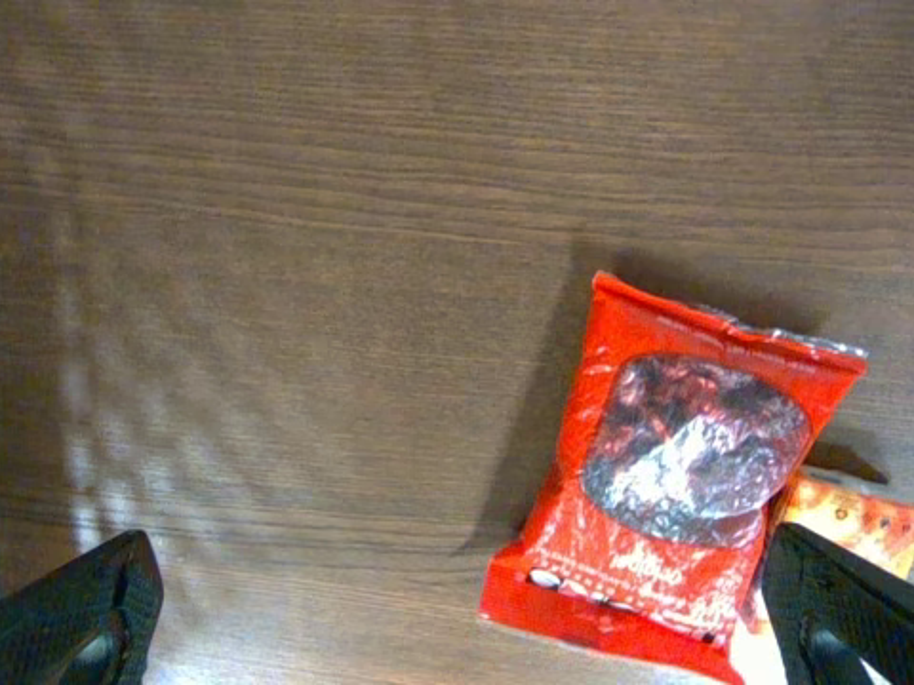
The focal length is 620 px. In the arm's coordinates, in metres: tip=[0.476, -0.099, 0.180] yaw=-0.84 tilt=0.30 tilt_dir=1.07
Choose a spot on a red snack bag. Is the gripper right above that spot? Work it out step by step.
Red snack bag: at (707, 396)
Where the gripper would land: (508, 346)
Offset right in the picture: about 0.081 m
Offset up in the picture: about -0.013 m
Picture right, in the arm's axes = (cos(yaw), sin(yaw)) = (cos(-0.84), sin(-0.84)) = (0.667, -0.745)
Picture up, in the arm's axes = (-sin(yaw), cos(yaw)) = (0.745, 0.667)
Move = offset right * picture right + offset up * picture up = 0.081 * (0.667, -0.745) + (-0.013) * (0.745, 0.667) = (0.044, -0.069) m
New position = tip + move = (0.476, -0.099) + (0.044, -0.069) = (0.520, -0.168) m
Length of the move = sqrt(0.044^2 + (-0.069)^2) = 0.082 m
Lined up (within 0.02 m)? 0.082 >= 0.02, so no
